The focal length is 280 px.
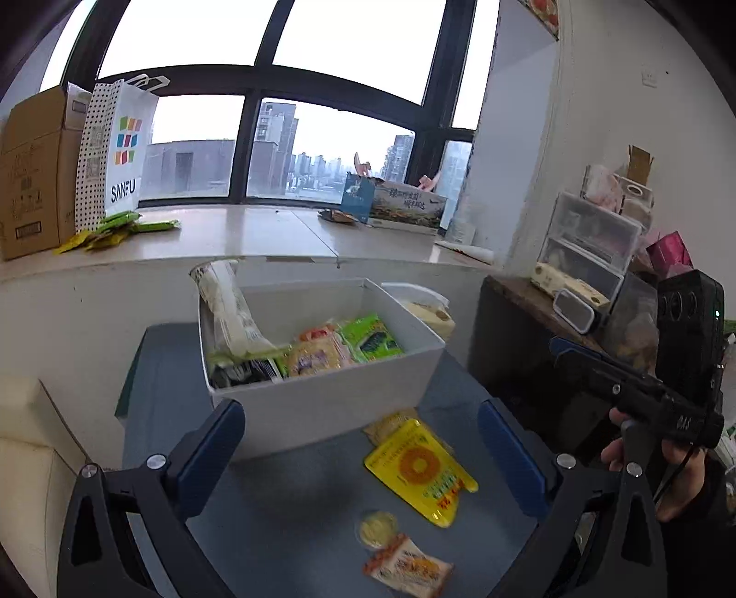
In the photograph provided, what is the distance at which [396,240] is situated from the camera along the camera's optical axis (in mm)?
797

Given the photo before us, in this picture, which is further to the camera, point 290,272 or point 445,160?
point 445,160

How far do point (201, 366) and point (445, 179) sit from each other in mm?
1094

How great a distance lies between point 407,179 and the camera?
1119 mm

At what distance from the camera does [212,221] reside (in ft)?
2.076

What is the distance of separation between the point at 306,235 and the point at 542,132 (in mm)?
769

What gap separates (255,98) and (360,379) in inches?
38.25

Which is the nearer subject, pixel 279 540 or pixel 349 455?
pixel 279 540

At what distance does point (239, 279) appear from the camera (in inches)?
18.91

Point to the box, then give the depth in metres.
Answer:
(323, 405), 0.294 metres

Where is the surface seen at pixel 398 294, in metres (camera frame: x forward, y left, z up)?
(0.529, -0.066, 0.045)

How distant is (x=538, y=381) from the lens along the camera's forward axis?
3.930 ft

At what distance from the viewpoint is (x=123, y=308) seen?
1.268 feet

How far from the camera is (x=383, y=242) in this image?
0.729m

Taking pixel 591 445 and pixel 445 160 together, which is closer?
pixel 591 445

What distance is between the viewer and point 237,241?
1.730 feet

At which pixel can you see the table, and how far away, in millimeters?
[293,505], 247 millimeters

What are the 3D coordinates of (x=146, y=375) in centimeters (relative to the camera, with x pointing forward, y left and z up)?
(33.4, 33.4, -8.7)

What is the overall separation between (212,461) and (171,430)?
0.291m
